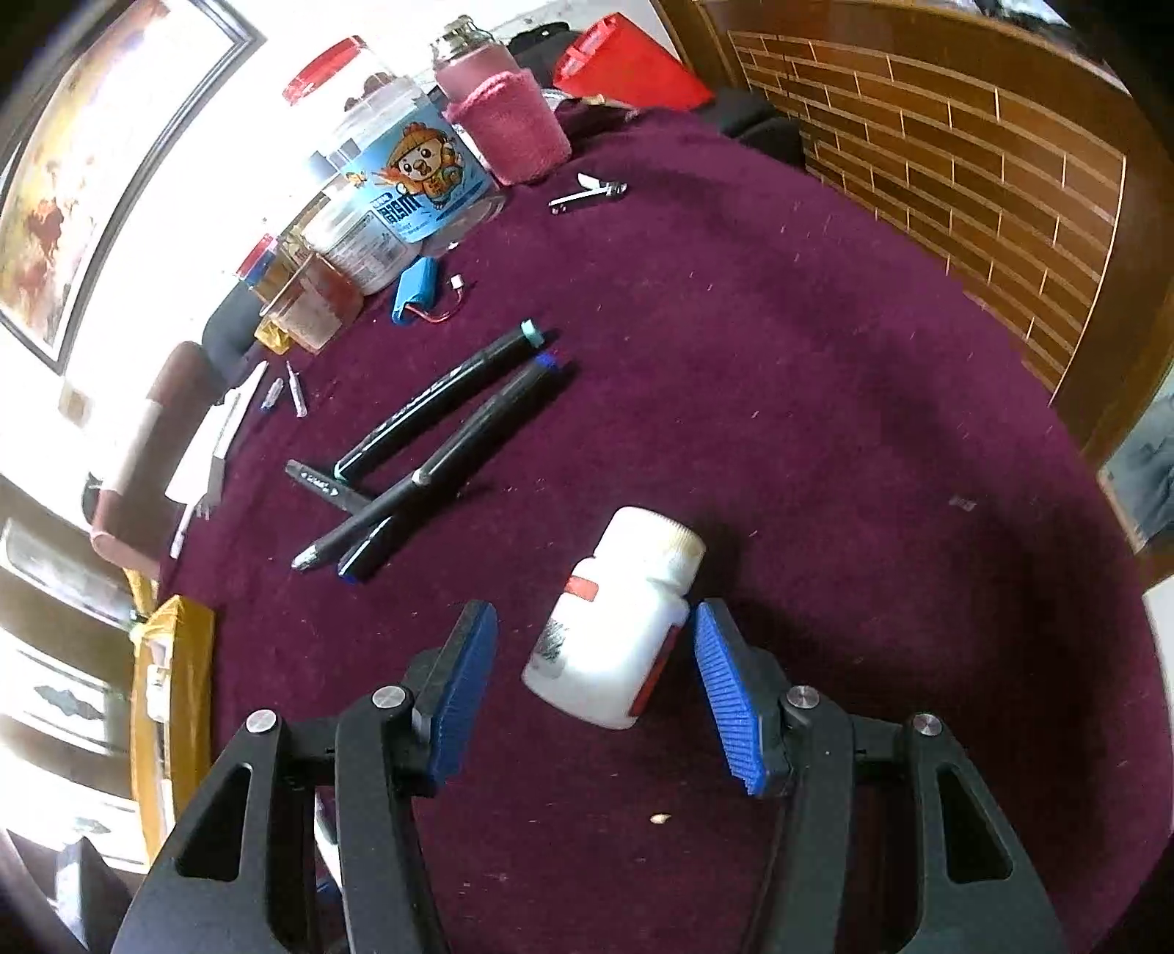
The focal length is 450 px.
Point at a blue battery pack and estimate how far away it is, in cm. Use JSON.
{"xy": [412, 293], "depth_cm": 29.5}
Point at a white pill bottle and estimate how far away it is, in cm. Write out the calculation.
Position in the image: (619, 624)
Endpoints: (564, 589), (674, 644)
Size in pixels = sqrt((674 - 564)^2 + (644 - 589)^2) = 123 px
Physical size ≈ 3.2 cm
Depth = focal length * physical size / size in pixels = 450 * 3.2 / 123 = 11.7 cm
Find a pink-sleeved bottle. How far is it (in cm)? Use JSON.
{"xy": [505, 117], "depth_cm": 27.3}
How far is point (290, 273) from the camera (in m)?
0.32
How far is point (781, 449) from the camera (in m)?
0.14
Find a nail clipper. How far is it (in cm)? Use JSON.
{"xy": [588, 197], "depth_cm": 26.5}
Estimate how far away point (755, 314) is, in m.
0.17
